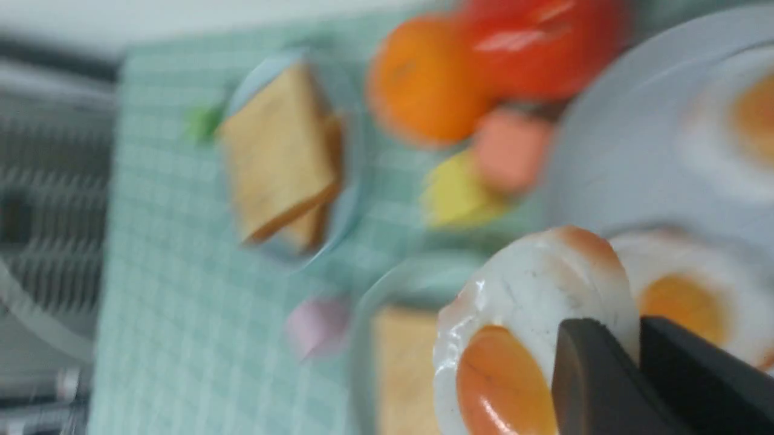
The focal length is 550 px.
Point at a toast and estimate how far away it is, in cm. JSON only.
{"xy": [280, 171], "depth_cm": 42.0}
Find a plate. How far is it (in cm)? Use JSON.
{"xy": [329, 73], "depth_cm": 41.6}
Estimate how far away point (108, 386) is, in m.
0.736
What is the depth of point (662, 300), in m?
0.257
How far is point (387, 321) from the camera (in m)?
0.362
